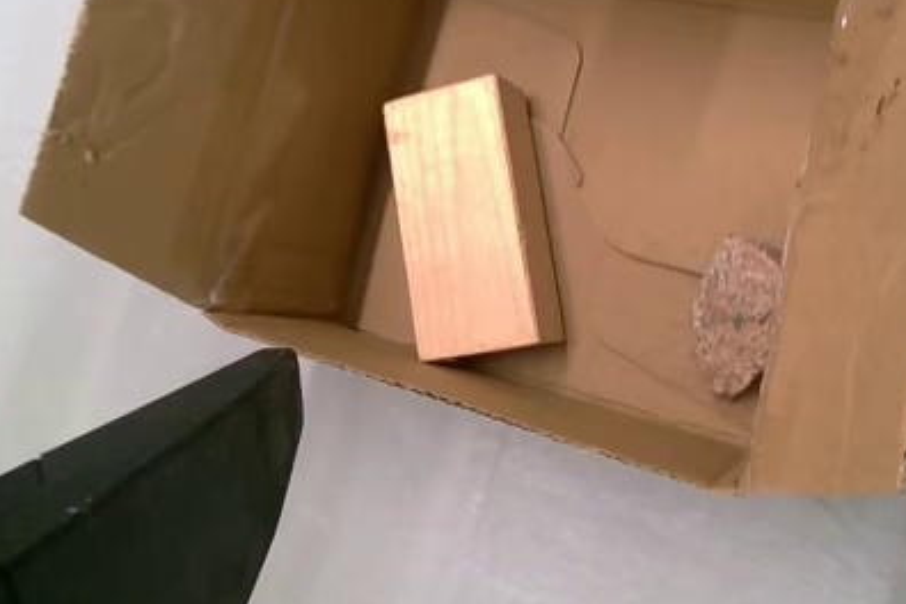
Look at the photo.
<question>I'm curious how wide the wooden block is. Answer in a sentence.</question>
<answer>The wooden block has a width of 2.5 in.</answer>
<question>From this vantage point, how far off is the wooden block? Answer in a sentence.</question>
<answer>The estimated depth of the wooden block from the camera is 15.5 in.</answer>
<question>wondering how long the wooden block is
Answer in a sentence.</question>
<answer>From one end to the other, the wooden block is roughly 4.7 in.</answer>
